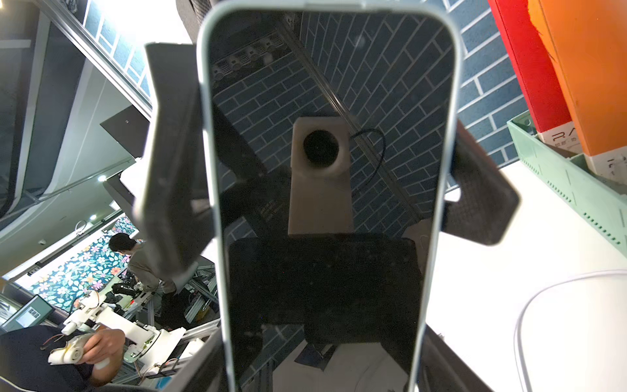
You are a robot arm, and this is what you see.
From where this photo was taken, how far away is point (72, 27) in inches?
Maybe 22.1 inches.
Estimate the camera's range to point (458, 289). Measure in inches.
It's 13.0 inches away.
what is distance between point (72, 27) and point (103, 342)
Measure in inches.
It comes to 32.7 inches.
